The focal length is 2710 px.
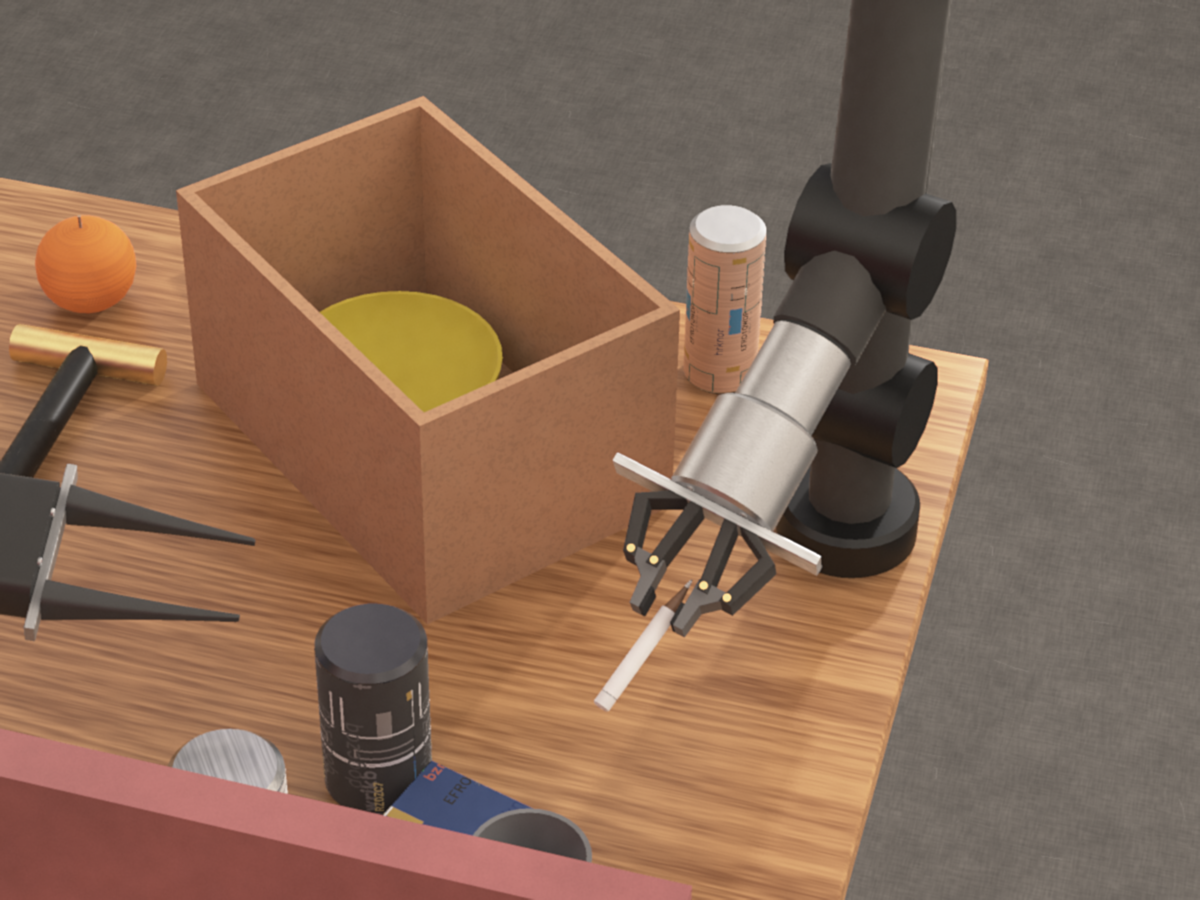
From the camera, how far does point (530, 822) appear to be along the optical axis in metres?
1.540

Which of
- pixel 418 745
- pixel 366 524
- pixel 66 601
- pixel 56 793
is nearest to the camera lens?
pixel 56 793

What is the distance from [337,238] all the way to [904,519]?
0.459 metres

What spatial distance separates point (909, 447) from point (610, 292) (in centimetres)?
22.2

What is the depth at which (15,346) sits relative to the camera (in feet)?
6.376

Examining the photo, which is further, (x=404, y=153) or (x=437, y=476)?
(x=404, y=153)

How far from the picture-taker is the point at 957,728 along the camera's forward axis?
298.8 centimetres

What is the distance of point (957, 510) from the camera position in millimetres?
3259

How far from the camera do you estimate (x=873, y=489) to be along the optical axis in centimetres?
177.5

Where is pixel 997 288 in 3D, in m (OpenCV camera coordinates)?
(0.526, -0.214, 3.590)

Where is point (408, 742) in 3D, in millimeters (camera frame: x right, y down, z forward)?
(-113, 173, 1604)

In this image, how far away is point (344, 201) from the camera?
1.922 meters

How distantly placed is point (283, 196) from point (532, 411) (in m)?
0.291

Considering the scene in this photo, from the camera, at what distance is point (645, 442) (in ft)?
5.899

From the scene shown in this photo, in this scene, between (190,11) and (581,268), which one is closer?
(581,268)

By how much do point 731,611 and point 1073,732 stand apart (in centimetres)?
152.9

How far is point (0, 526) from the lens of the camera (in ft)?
4.964
